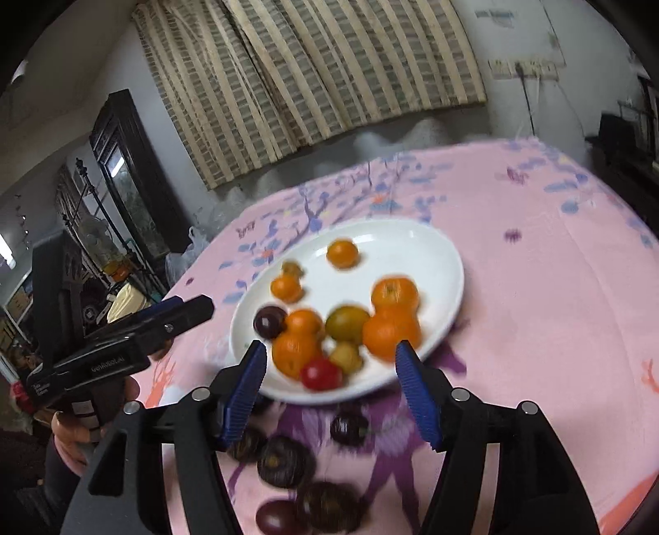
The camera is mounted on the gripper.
Give the depth of the red tomato at <321, 373> relative to the camera. Roughly is fine. Spell it out. Answer: one hundred seventy-five millimetres
Identify whichever of pixel <365, 257> and the white oval plate at <428, 251> lies farther from the camera. Answer: pixel <365, 257>
Tell me the distance from the viewpoint to pixel <381, 493>. Roughly is fine. Spell it out. Answer: one hundred twenty-two millimetres
